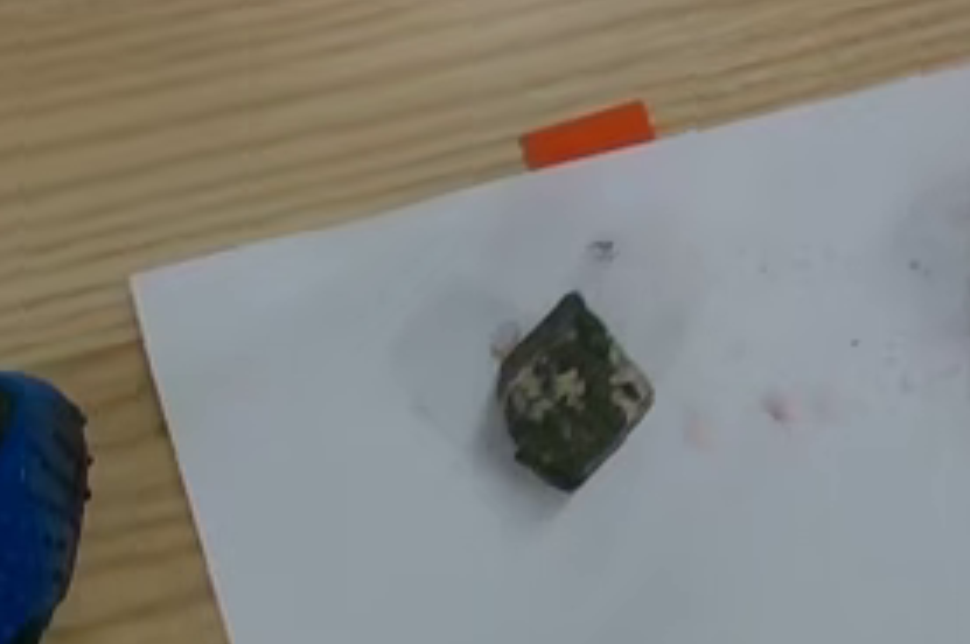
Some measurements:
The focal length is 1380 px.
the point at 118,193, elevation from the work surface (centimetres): 0.0
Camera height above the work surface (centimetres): 20.3
